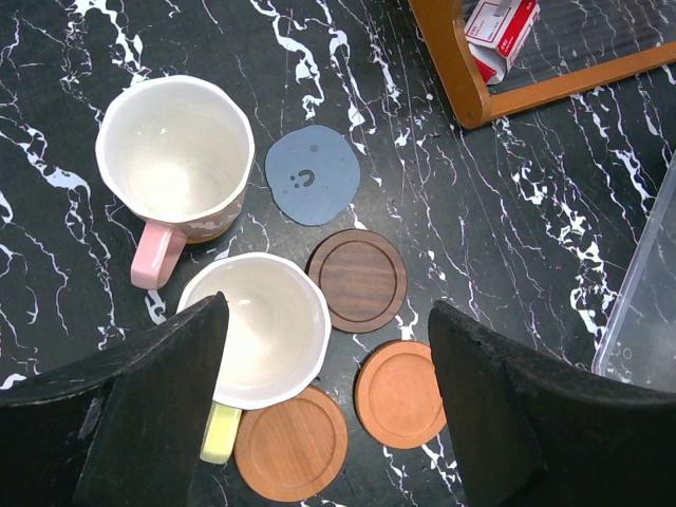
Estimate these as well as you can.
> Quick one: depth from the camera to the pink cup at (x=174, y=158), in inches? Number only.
10.6
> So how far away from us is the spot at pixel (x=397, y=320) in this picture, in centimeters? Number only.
36.4
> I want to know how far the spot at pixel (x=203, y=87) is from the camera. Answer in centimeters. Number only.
23.0
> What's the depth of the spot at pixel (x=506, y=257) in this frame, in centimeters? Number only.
39.7
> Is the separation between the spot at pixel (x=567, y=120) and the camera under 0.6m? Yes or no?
yes
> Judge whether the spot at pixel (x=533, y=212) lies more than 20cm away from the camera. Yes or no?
yes
